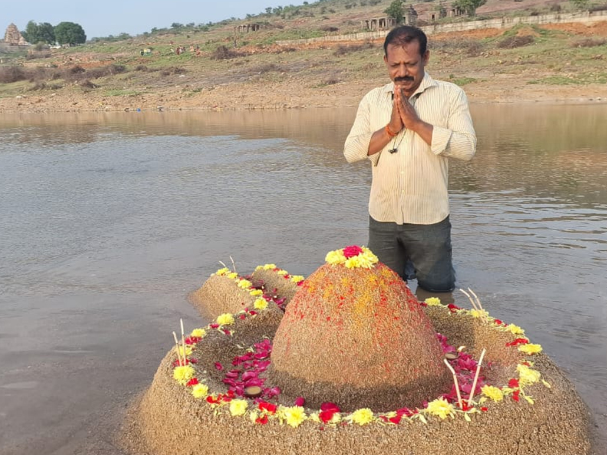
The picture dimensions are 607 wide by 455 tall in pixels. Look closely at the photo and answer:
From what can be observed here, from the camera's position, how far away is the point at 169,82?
37.2 meters

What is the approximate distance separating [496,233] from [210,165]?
818 cm

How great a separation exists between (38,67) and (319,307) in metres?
56.1

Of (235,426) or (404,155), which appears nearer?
(235,426)

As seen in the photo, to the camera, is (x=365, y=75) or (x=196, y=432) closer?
(x=196, y=432)

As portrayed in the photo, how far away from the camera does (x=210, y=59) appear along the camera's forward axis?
1681 inches

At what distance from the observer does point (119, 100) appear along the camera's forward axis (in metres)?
33.6

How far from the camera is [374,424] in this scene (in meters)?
2.68

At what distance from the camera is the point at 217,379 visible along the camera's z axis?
3.35 metres

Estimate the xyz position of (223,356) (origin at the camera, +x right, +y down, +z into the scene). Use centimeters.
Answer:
(-51, 83, 366)

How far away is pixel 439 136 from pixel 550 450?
1913 mm

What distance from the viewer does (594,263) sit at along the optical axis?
20.8ft

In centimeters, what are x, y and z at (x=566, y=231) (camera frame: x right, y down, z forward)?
(348, 5, 757)

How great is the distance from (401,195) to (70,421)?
2.74 metres

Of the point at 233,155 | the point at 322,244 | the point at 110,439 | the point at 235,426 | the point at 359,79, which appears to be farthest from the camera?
the point at 359,79

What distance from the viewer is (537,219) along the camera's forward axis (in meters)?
8.18

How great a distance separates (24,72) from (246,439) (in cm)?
4991

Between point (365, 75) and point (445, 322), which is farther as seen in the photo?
point (365, 75)

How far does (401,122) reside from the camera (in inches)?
141

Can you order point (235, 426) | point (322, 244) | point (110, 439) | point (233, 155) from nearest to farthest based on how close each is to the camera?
point (235, 426) < point (110, 439) < point (322, 244) < point (233, 155)

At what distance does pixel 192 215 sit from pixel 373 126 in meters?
6.02

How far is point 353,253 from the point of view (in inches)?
121

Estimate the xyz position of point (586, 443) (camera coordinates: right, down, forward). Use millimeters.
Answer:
(1544, 1180, 3107)
